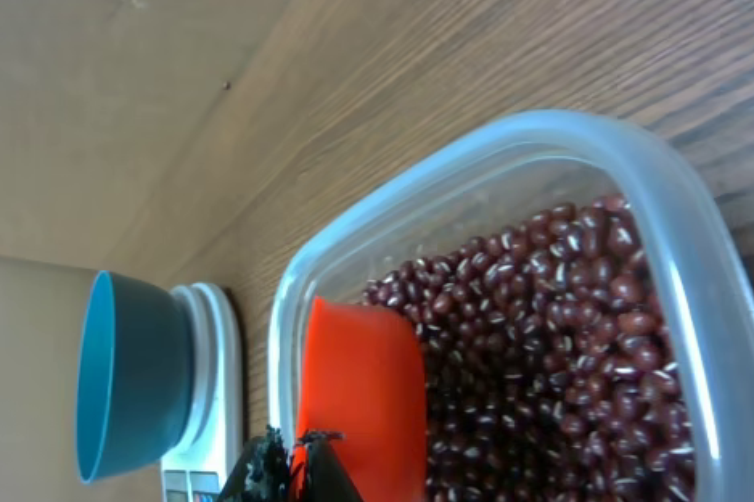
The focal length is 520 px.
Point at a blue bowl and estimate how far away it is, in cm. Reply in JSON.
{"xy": [135, 375], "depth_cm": 35.7}
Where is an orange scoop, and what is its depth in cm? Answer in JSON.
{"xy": [364, 395], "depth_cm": 12.1}
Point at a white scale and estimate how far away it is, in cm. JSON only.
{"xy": [200, 460], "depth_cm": 40.9}
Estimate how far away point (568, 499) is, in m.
0.137
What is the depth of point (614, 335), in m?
0.129
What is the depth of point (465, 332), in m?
0.174
